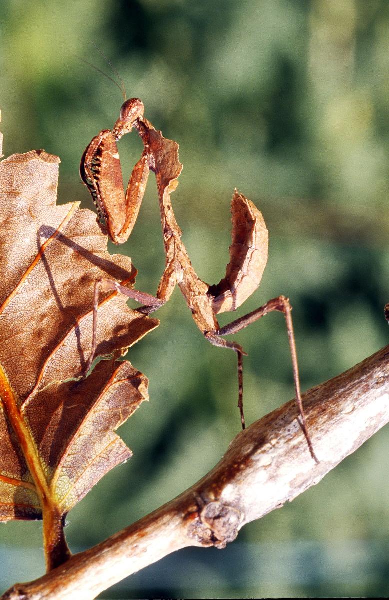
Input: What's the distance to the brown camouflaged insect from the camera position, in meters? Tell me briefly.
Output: It's about 0.098 m away.
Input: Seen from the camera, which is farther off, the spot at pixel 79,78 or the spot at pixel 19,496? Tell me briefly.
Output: The spot at pixel 79,78 lies farther out.
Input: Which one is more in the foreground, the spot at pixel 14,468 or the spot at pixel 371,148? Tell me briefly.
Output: The spot at pixel 14,468, it seems.
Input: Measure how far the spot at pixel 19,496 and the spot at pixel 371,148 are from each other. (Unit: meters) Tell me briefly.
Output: Approximately 0.064 m.
